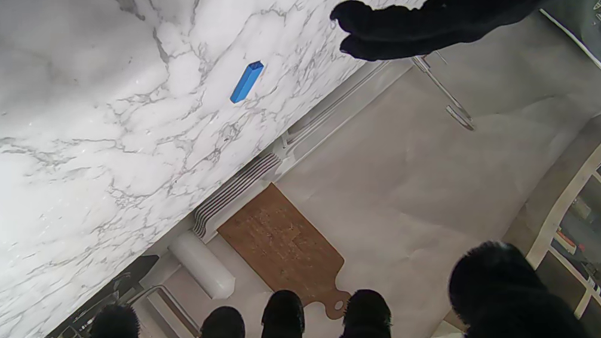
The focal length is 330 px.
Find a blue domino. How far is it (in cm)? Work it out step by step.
Position in the image: (253, 68)
Opposite edges: (234, 102), (258, 61)
Apparent size = sqrt((258 - 234)**2 + (102 - 61)**2) = 48 px
Actual size ~ 4.7 cm
Depth = focal length * actual size / apparent size = 330 * 4.7 / 48 = 32.3 cm
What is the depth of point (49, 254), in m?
0.300
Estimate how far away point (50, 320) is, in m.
0.487
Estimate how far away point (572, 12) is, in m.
0.951
